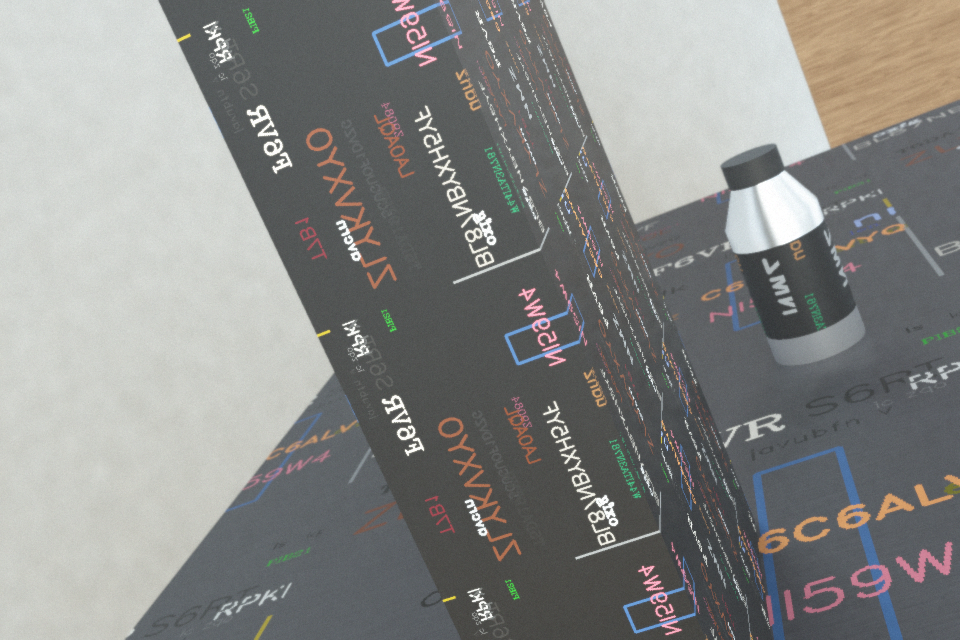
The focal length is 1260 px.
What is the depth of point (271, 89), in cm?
27.6
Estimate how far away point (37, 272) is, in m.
2.903
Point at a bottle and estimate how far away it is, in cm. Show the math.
Location: (788, 260)
Opposite edges: (747, 150), (825, 358)
Size in the image = sqrt((825 - 747)^2 + (358 - 150)^2) = 222 px
Actual size ≈ 11.3 cm
Depth = focal length * actual size / size in the image = 1260 * 11.3 / 222 = 64.1 cm
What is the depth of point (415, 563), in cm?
61.3
